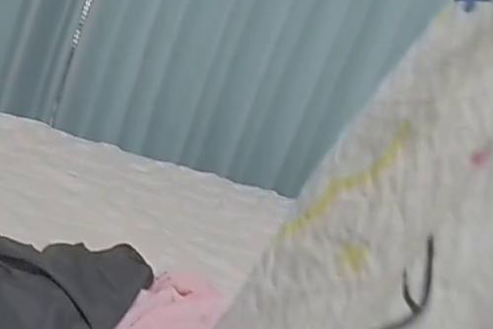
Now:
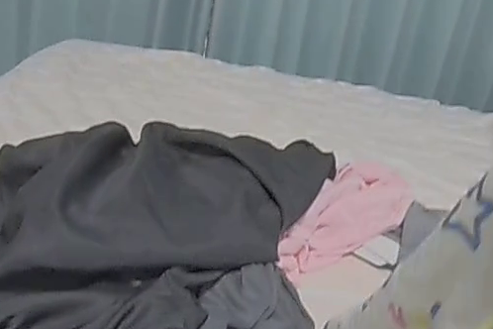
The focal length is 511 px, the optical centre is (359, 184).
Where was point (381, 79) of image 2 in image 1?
[224, 164]
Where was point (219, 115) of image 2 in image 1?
[54, 200]
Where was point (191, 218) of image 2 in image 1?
out of view
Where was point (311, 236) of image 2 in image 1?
out of view
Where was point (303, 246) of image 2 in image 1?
out of view
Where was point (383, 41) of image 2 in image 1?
[231, 123]
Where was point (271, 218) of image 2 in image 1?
out of view
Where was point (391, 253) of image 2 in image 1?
out of view
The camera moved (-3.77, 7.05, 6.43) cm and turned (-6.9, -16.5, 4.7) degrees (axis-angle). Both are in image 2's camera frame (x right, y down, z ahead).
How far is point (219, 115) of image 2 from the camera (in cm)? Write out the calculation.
Match in image 1: (54, 200)
Lens distortion: too large to triangulate
Depth ≈ 83.1 cm
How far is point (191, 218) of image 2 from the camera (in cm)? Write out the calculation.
Match in image 1: out of view, so can't triangulate
Depth ≈ 35.6 cm
